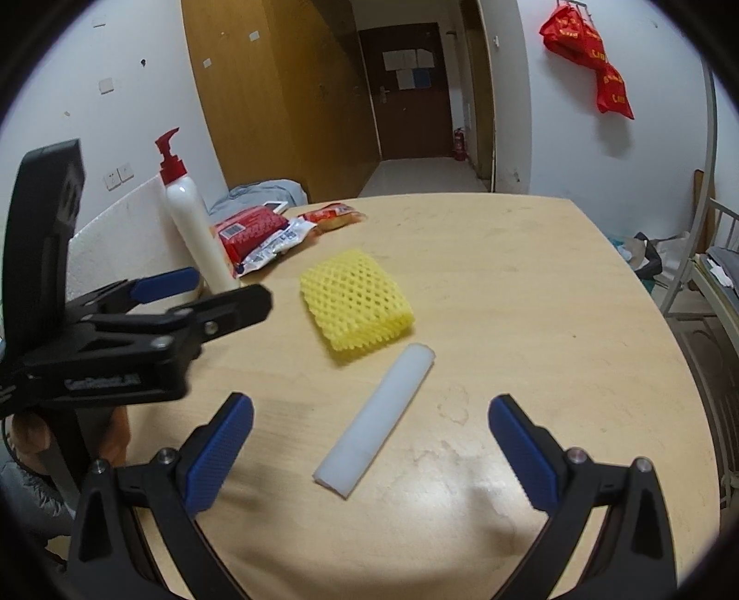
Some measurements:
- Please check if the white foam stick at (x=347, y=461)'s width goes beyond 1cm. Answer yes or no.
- yes
